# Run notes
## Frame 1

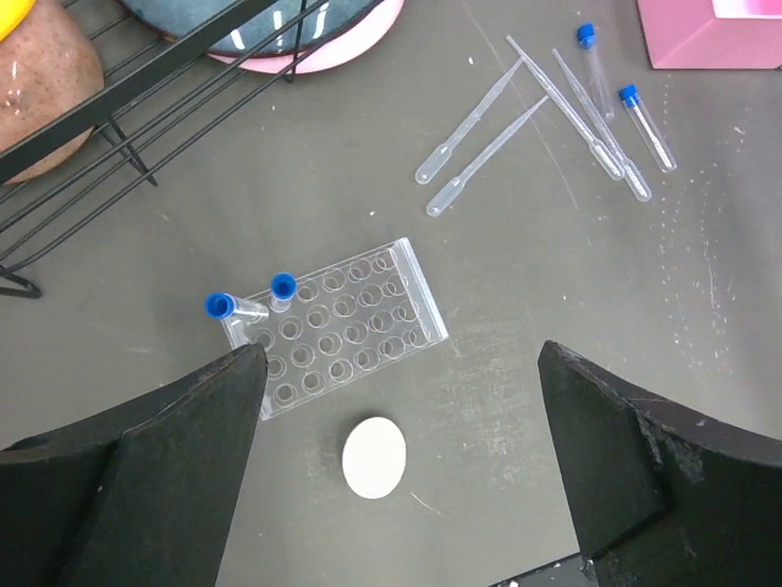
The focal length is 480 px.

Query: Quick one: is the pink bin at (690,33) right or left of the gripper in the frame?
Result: right
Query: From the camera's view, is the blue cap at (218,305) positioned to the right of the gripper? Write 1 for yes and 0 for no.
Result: 0
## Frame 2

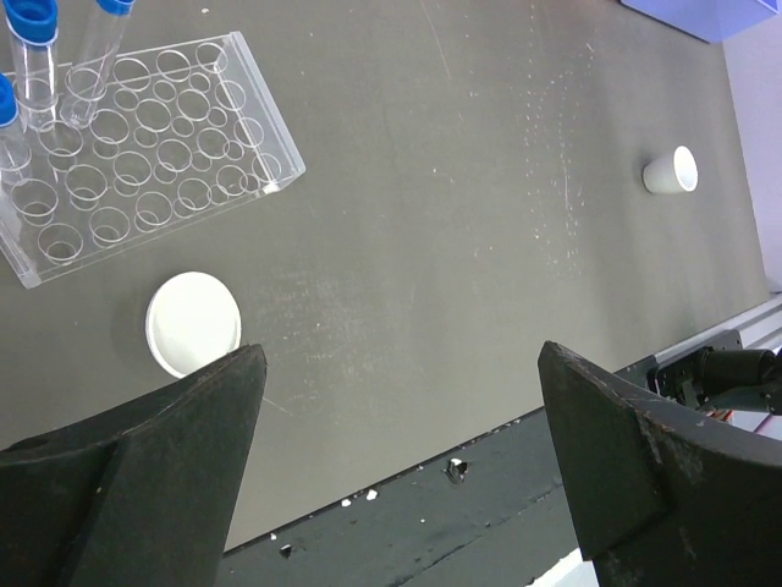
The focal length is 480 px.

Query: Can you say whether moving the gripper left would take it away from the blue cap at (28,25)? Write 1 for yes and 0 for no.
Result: 0
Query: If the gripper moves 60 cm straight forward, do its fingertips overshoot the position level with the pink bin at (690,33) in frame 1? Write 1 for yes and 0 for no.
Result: 1
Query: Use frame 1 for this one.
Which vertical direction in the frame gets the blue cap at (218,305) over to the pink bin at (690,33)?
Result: up
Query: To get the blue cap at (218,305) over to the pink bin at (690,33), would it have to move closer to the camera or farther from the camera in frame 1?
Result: farther
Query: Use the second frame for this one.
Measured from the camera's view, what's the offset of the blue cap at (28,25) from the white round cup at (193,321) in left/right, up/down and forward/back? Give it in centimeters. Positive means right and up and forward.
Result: -1.5, +9.5, -8.3
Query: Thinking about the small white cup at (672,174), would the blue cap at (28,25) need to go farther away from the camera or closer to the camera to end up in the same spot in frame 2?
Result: farther
